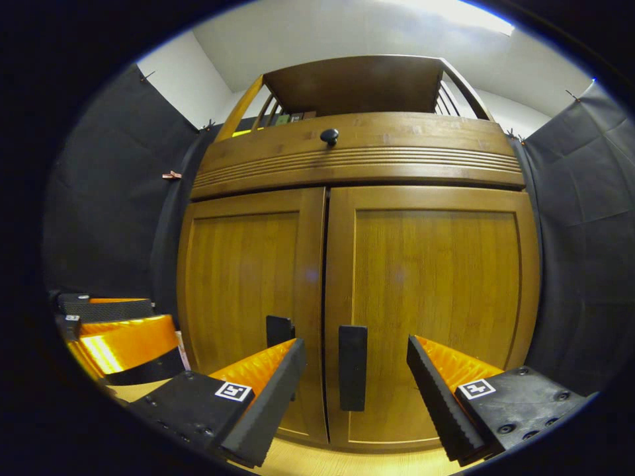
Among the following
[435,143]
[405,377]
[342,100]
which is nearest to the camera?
[405,377]

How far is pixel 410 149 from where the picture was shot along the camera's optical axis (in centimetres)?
24.9

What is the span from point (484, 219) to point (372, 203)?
14.4 cm

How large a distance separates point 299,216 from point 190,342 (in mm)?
326

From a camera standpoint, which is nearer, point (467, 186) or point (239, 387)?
point (239, 387)

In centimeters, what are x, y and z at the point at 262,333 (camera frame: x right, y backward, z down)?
(-8.0, -25.6, 14.5)

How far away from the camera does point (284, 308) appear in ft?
0.83

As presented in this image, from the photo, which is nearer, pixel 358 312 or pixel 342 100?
pixel 358 312

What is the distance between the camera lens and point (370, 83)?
1.707 ft

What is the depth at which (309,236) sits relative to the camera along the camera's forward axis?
26.4 cm

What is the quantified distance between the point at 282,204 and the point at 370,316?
19.8 centimetres

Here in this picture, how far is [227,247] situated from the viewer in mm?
300

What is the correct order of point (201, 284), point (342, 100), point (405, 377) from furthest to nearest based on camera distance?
point (342, 100) > point (201, 284) > point (405, 377)

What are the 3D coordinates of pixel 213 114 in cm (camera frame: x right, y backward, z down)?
(-97.6, -140.5, -122.0)

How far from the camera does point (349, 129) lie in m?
0.29

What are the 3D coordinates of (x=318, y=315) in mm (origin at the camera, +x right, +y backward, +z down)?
(-1, -239, 104)

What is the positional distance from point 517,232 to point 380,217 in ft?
0.60

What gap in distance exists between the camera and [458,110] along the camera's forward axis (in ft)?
1.24

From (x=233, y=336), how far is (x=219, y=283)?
0.298ft

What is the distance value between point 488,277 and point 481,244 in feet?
0.15

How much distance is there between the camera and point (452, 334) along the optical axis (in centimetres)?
18.3

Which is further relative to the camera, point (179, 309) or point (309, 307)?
point (179, 309)

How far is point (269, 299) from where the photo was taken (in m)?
0.26
